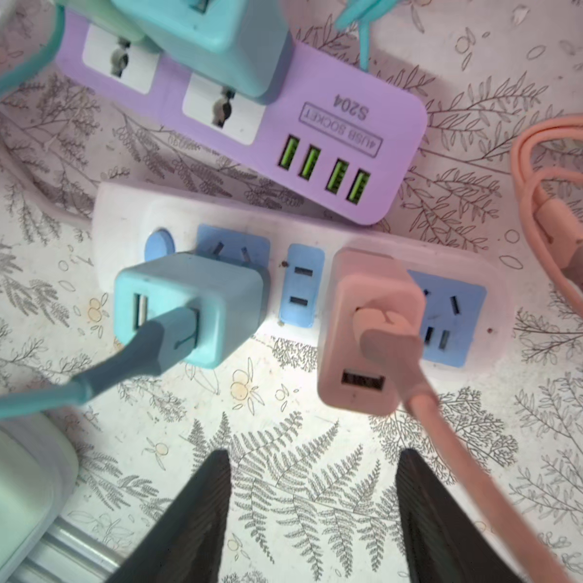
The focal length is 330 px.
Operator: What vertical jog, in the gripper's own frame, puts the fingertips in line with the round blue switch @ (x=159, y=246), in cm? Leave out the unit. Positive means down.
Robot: -3.5
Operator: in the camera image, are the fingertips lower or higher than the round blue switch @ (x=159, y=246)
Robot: lower
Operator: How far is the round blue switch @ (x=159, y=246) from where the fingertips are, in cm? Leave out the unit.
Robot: 10.9
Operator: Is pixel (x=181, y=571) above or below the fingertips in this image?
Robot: below
